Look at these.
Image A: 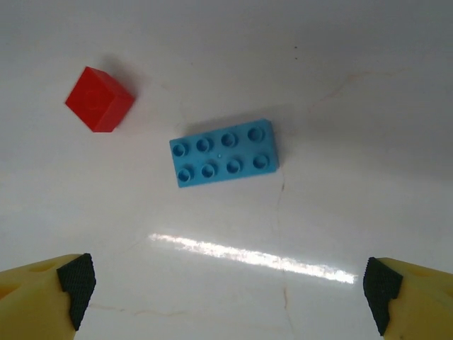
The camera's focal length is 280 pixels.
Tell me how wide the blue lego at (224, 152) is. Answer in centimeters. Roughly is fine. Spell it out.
Three centimetres.
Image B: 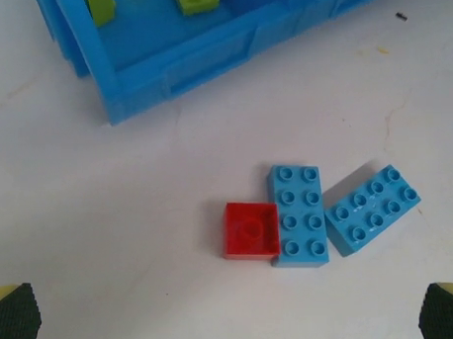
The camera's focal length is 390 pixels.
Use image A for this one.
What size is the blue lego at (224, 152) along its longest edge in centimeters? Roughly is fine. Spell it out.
Six centimetres.
